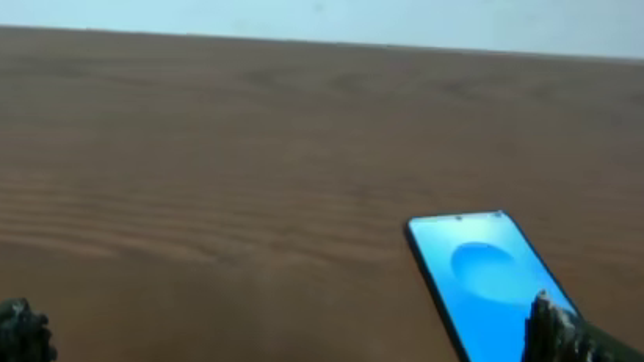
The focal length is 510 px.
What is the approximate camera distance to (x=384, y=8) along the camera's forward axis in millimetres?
569

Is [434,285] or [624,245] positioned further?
[624,245]

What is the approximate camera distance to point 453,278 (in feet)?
1.002

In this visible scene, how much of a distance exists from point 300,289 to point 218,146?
0.516 ft

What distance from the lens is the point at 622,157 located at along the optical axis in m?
0.445

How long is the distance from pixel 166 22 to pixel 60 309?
0.391 metres

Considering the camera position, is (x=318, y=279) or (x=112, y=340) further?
(x=318, y=279)

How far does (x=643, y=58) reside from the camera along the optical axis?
0.627 metres

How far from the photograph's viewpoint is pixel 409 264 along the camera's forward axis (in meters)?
0.322

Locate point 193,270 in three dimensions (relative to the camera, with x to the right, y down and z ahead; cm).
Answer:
(-7.7, 5.3, 30.2)

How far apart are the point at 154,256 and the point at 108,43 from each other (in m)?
0.340

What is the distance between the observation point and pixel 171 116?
1.426 feet

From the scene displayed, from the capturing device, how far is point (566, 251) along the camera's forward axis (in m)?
0.345

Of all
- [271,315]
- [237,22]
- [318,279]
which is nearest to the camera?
[271,315]

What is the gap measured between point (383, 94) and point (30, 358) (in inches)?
17.25

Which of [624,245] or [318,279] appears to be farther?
[624,245]

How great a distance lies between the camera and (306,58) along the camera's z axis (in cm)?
55.1

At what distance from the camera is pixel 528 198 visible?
386 mm

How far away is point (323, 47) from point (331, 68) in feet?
0.173

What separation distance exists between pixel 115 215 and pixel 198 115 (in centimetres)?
13.8

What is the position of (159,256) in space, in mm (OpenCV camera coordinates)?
(-100, 46, 307)

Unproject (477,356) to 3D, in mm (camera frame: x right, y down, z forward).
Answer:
(78, 88, 265)

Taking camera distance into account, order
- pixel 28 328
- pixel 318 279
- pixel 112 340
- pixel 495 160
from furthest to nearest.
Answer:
pixel 495 160
pixel 318 279
pixel 112 340
pixel 28 328
